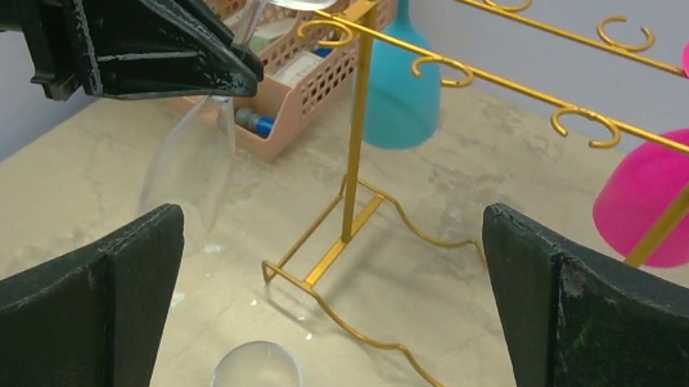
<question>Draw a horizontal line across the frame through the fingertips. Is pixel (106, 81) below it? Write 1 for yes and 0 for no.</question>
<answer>0.</answer>
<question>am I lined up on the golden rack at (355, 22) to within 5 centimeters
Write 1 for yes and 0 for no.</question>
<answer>0</answer>
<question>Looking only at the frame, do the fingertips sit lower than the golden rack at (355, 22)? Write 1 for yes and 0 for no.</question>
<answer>1.</answer>
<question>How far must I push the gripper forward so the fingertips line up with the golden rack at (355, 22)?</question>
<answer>Roughly 187 millimeters.</answer>
